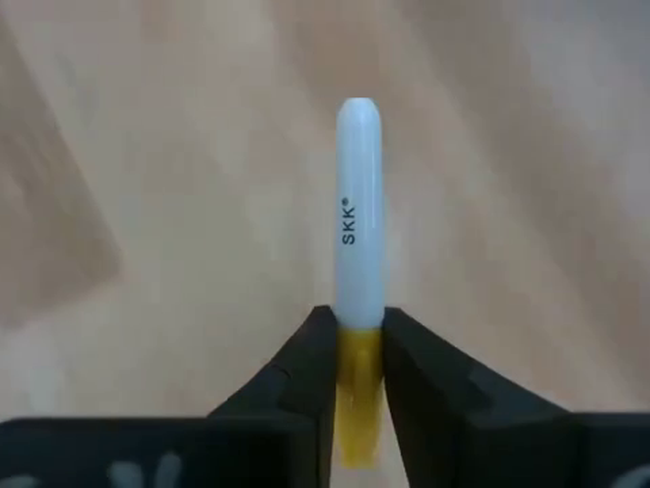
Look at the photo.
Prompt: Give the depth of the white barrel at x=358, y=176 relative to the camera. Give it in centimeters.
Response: About 9.7cm.

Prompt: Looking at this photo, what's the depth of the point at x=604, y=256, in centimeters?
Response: About 15.6cm.

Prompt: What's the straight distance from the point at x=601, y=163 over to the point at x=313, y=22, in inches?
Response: About 4.6in.

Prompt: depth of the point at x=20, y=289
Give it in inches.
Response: About 5.7in.

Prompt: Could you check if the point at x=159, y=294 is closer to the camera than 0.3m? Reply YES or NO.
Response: YES.

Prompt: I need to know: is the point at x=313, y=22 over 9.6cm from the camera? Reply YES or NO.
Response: YES.

